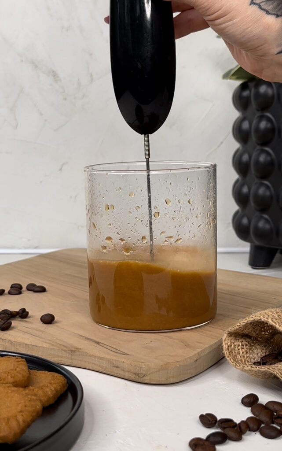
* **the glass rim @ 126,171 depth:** 497 mm
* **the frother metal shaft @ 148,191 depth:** 499 mm
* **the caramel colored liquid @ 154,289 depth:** 496 mm
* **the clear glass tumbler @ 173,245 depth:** 503 mm
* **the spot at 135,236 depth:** 503 mm
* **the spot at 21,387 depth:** 419 mm
